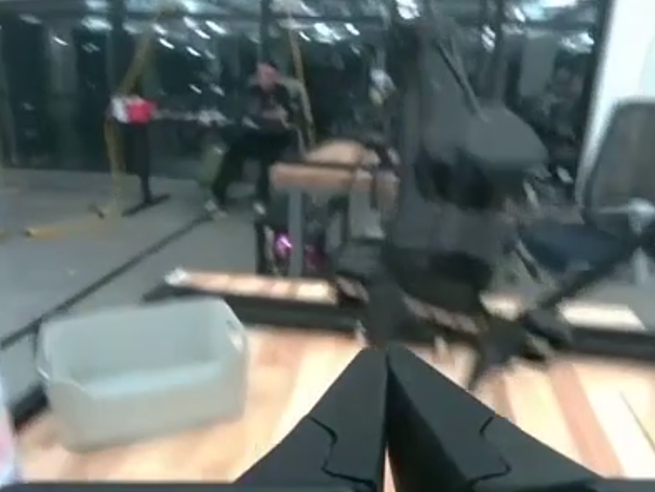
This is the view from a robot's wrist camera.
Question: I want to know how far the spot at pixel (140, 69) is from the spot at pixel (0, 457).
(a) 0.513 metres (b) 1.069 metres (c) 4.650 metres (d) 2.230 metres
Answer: (c)

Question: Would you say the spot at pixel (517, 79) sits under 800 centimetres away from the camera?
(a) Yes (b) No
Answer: (a)

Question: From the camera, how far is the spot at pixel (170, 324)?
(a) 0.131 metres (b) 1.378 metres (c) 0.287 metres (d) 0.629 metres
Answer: (d)

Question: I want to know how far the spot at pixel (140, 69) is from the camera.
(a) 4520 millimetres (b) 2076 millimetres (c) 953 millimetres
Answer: (a)

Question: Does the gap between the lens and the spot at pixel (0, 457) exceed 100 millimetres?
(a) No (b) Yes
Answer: (b)

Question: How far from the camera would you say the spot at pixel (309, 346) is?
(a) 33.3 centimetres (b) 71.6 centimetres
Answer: (b)

